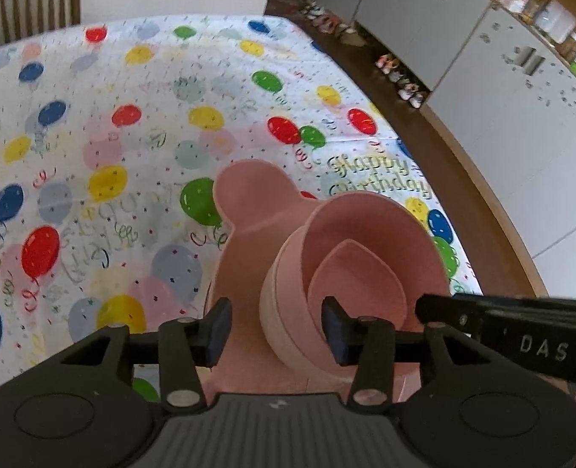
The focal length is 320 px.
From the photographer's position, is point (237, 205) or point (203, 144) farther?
point (203, 144)

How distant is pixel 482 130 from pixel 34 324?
2.094 meters

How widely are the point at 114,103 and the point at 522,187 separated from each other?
1932mm

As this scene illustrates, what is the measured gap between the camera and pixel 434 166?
1717 millimetres

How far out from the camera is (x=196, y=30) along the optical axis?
0.445m

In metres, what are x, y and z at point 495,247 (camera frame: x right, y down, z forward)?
(1.197, 0.080, 1.554)

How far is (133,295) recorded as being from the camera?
23.4 centimetres

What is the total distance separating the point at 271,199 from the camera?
0.839 ft

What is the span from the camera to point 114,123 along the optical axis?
310 mm

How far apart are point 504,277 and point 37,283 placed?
6.251 ft

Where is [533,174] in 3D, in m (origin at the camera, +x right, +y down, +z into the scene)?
(1.378, -0.324, 1.365)

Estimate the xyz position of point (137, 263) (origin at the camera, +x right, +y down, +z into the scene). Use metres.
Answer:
(-0.127, 0.025, 0.247)

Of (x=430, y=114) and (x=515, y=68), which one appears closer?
(x=515, y=68)

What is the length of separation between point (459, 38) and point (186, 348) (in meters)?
2.169

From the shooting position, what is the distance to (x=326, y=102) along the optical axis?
16.89 inches

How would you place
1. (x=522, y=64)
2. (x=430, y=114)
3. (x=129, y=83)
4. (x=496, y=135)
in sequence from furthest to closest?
(x=430, y=114), (x=496, y=135), (x=522, y=64), (x=129, y=83)

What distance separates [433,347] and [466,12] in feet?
7.066

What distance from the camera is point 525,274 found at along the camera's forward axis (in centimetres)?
153.3

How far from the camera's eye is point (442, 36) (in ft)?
5.187

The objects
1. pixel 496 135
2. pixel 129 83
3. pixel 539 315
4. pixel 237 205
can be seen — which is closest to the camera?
pixel 539 315

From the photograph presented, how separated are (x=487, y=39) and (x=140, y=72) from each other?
1.910 metres

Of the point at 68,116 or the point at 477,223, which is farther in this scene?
the point at 477,223

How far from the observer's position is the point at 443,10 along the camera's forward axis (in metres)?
1.476
